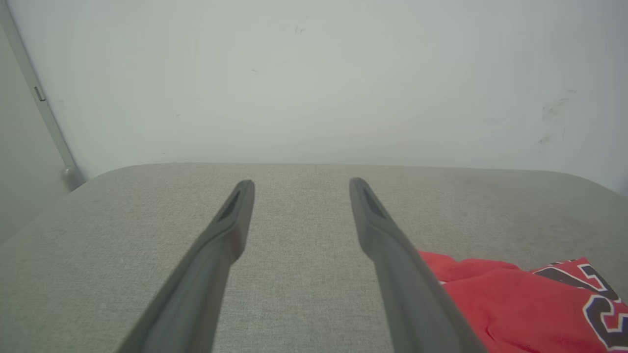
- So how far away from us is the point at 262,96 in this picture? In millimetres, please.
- Depth: 616 mm.
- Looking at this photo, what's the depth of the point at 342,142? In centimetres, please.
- The point at 342,142 sits about 68.1 cm away.
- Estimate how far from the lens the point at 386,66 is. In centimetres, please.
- The camera is 58.8 cm from the point at 386,66.
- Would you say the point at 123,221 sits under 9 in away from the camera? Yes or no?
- No
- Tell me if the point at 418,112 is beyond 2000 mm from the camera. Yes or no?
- No
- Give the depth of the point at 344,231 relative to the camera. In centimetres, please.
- Close to 31.6 cm.
